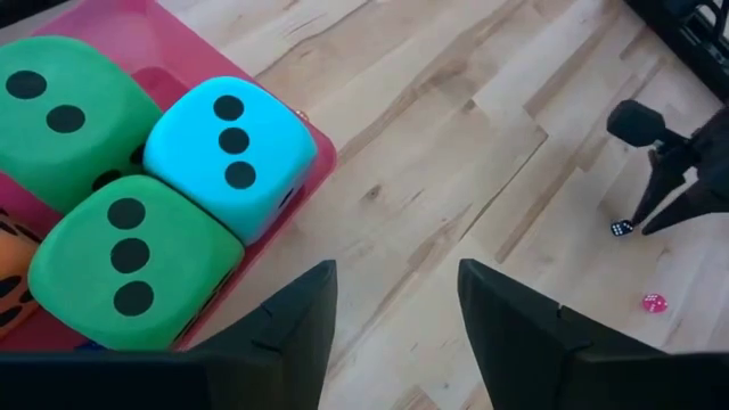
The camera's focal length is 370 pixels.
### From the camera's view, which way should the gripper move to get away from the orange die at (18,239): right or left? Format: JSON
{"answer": "right"}

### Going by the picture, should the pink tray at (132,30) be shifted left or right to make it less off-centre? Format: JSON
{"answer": "right"}

